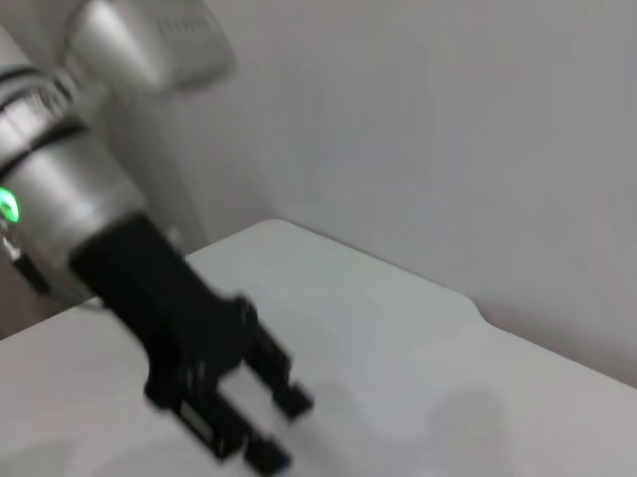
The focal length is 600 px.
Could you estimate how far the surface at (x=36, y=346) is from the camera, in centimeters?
68.7
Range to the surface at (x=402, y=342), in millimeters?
558
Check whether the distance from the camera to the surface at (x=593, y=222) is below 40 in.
Yes
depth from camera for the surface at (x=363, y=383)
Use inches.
20.3
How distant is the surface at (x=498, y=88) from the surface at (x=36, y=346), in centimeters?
56.1
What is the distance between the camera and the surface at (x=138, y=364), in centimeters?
61.4
